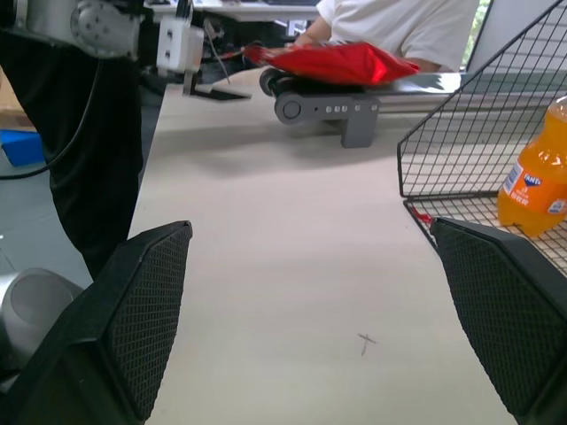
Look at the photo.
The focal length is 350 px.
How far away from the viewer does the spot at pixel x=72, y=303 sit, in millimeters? 61mm
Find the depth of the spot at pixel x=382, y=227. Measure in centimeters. 35.1cm
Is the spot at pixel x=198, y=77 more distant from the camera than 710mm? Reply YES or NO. NO
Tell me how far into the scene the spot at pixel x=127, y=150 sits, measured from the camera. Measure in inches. 31.4in
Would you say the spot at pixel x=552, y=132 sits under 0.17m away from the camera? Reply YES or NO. NO
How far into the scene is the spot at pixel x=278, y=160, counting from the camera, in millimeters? 446mm
